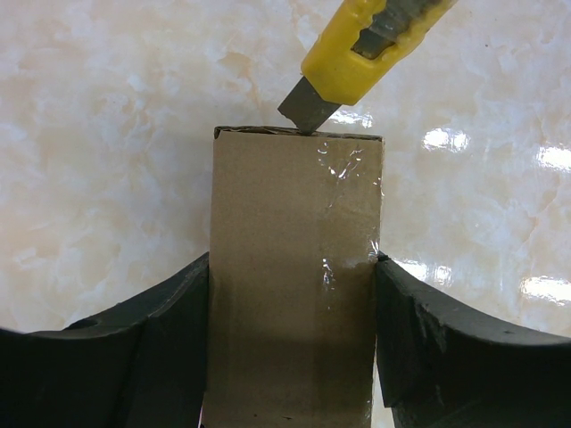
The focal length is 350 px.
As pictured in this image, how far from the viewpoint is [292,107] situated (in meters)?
0.12

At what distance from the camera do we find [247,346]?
4.78 inches

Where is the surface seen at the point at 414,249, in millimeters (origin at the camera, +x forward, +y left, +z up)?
(228, -82, -23)

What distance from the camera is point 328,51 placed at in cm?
9.1

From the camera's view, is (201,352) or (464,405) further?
(201,352)

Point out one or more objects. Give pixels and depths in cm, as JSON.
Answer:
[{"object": "express box", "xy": [285, 223], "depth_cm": 12.3}, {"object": "yellow utility knife", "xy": [366, 44], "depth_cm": 8.8}]

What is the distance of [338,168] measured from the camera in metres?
0.12

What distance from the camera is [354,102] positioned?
4.16 inches

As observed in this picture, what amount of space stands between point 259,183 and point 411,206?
0.14 m

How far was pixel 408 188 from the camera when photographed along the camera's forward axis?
229 millimetres

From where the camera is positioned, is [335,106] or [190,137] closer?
[335,106]

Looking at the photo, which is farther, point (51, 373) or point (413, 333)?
point (413, 333)

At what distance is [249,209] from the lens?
0.402ft

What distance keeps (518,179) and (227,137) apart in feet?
0.68

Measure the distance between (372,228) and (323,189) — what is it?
22 mm

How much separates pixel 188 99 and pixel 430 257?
188 mm

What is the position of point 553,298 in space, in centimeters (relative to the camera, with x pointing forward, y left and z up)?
(23.2, -17.8, -5.6)

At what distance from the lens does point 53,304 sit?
0.22m
